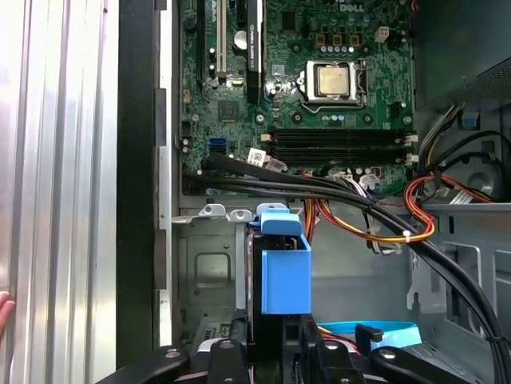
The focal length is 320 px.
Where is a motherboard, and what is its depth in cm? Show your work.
Location: (297, 87)
Opposite edges: (182, 96), (411, 96)
Apparent span = 411 - 182 = 229 px
Physical span ~ 24.2 cm
Distance = focal length * physical span / apparent span = 320 * 24.2 / 229 = 33.8 cm
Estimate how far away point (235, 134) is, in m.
0.32
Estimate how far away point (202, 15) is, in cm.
32.3
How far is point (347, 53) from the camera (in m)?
0.33
